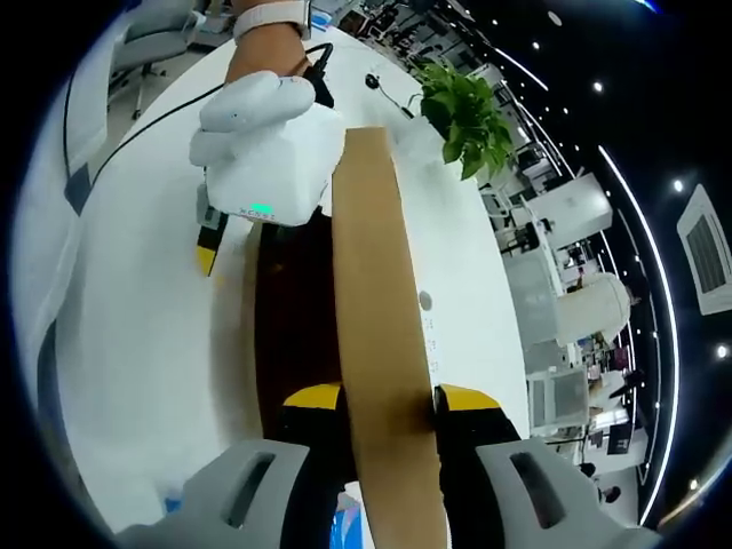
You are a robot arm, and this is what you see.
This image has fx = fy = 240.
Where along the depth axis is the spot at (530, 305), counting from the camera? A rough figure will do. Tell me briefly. About 1.0 meters from the camera.
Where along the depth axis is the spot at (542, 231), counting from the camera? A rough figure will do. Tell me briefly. About 3.2 meters from the camera.
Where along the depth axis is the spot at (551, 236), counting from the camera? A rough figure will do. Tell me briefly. About 4.8 meters from the camera.
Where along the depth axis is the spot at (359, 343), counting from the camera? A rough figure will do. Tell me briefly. About 0.1 meters from the camera.
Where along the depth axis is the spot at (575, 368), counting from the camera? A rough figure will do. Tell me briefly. About 1.2 meters from the camera.
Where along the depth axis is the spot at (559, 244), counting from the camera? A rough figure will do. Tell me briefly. About 4.6 meters from the camera.
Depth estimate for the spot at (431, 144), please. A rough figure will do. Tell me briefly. Looks like 0.6 meters.
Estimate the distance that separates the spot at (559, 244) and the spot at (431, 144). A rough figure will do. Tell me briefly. About 5.8 meters.
